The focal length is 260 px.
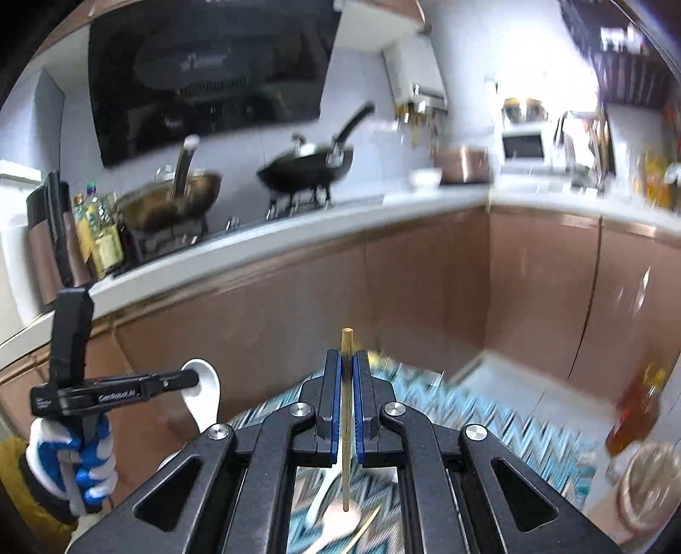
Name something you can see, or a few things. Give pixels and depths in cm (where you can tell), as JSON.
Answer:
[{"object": "black wok", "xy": [307, 164], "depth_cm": 67.1}, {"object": "bamboo chopstick", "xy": [347, 426]}, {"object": "amber bottle", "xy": [634, 409]}, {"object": "brass pan", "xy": [170, 200], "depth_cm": 49.9}, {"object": "jar", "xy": [651, 482]}, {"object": "pale blue spoon", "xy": [324, 490], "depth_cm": 31.3}]

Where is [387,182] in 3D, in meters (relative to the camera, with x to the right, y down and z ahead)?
(0.219, -0.569, 1.291)

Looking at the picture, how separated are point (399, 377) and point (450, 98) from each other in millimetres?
1650

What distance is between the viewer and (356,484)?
12.79 inches

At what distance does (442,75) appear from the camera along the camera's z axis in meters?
1.180

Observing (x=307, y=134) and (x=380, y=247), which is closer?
(x=380, y=247)

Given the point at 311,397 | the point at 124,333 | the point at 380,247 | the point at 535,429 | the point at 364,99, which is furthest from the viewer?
the point at 364,99

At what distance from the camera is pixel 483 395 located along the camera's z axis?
959 mm

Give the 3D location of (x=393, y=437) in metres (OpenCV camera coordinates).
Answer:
(0.015, 0.046, 0.073)

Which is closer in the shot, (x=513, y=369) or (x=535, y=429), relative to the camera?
(x=535, y=429)

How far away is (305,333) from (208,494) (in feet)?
1.791

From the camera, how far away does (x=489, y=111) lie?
1.089 m

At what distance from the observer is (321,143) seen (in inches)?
41.47

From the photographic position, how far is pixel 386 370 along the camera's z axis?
573 mm

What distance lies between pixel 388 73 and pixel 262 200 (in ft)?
3.405

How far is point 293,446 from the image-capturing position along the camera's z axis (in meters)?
0.069

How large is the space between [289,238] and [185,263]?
208mm

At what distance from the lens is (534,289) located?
2.651 ft
